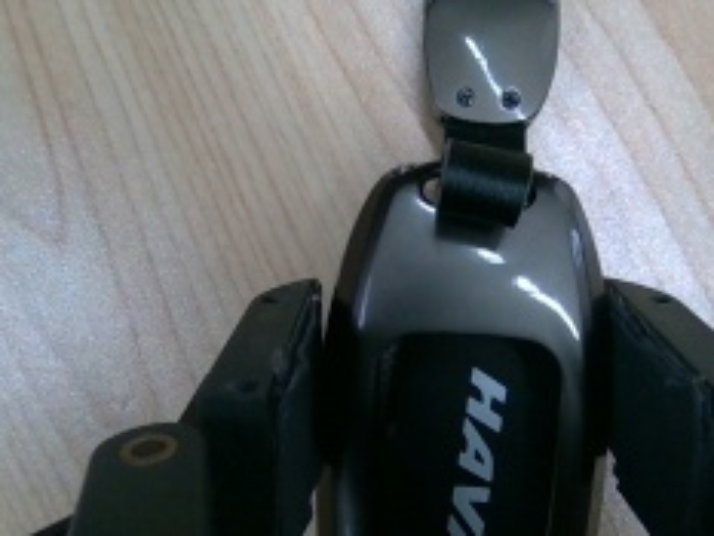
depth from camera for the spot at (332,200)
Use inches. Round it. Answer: about 4 in
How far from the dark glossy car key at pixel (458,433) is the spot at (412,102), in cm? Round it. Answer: about 6 cm
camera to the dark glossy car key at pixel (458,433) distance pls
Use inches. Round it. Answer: about 3 in
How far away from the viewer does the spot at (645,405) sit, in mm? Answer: about 74 mm
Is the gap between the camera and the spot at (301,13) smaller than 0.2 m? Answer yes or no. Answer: yes
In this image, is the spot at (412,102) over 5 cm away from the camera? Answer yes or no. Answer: yes
